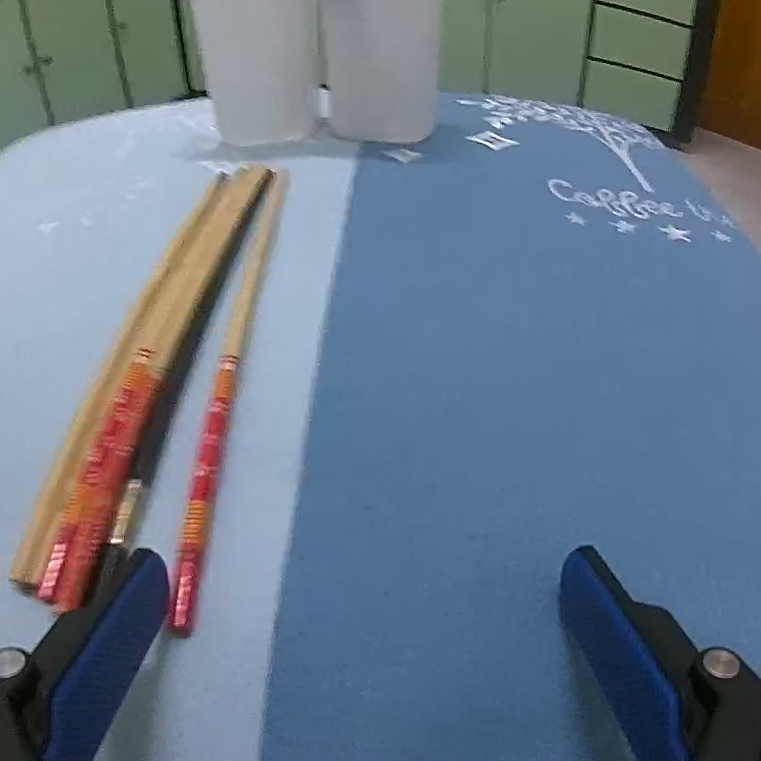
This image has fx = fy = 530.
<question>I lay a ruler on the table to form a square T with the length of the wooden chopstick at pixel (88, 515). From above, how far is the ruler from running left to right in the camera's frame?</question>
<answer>4°</answer>
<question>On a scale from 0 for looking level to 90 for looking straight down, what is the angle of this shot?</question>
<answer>47°</answer>
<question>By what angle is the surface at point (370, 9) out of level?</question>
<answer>85°</answer>
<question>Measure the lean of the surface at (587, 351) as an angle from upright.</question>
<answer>90°</answer>
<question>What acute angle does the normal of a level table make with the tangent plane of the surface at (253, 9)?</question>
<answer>5°</answer>
